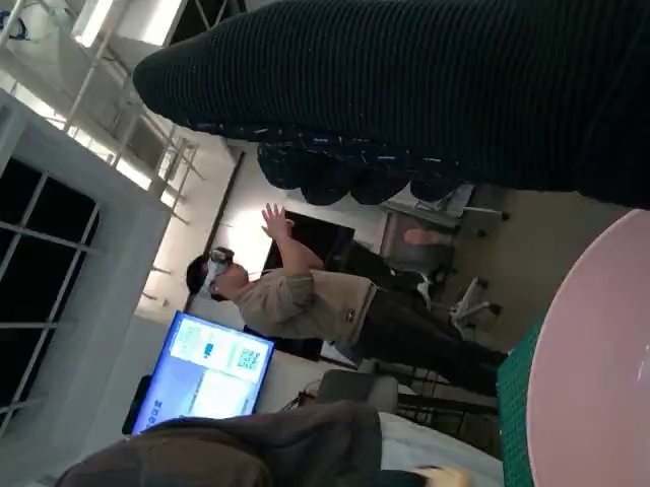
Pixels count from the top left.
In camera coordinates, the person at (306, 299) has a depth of 1.316 metres.
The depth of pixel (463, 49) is 0.064 metres.
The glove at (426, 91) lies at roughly 0.068 metres from the camera.
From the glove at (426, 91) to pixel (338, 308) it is 1.294 metres.
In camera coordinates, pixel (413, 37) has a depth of 0.067 metres.
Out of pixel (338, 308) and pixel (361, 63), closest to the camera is pixel (361, 63).
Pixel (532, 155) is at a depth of 0.062 metres.
